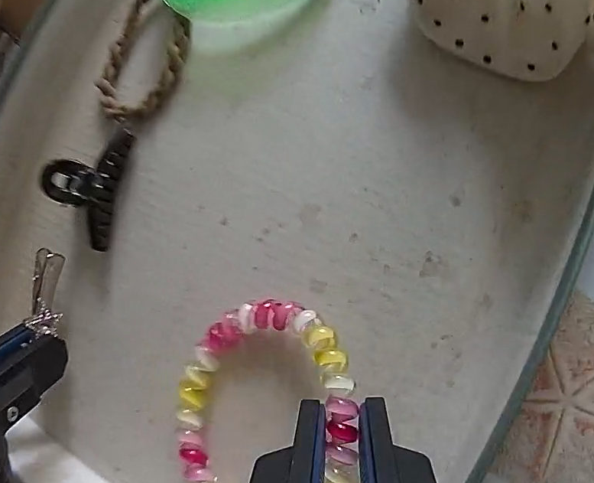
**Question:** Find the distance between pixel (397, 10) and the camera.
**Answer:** 14.6 cm

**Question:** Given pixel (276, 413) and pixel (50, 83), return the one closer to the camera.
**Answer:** pixel (276, 413)

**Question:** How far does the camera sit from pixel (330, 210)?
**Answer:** 14.4 cm

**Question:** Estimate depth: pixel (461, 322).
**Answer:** 12.9 cm

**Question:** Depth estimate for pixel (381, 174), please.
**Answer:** 14.1 cm

